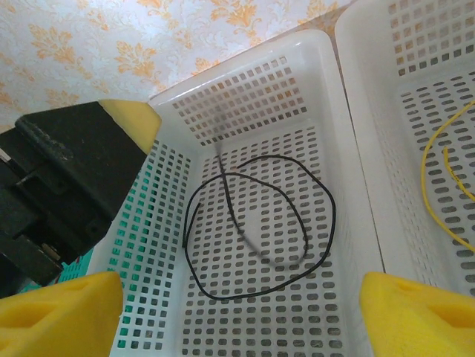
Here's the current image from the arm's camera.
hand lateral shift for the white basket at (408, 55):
right by 18.1 centimetres
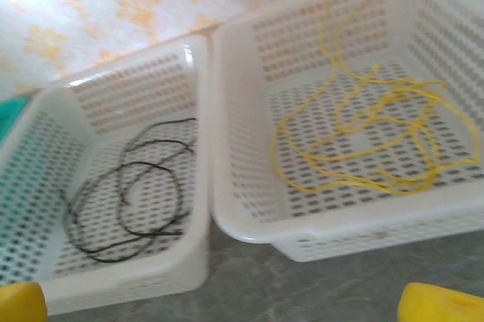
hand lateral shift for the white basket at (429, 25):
right by 23.5 centimetres
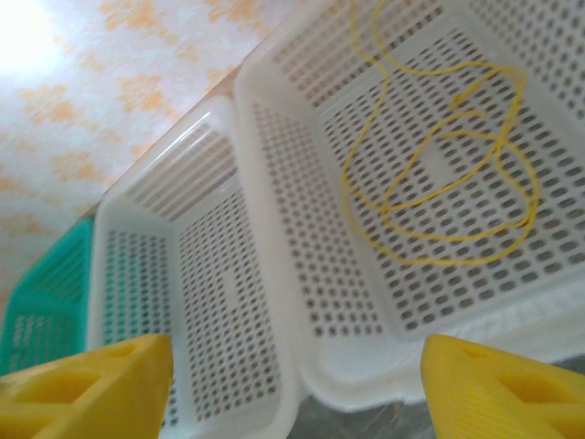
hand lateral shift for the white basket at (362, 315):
right by 5.3 centimetres
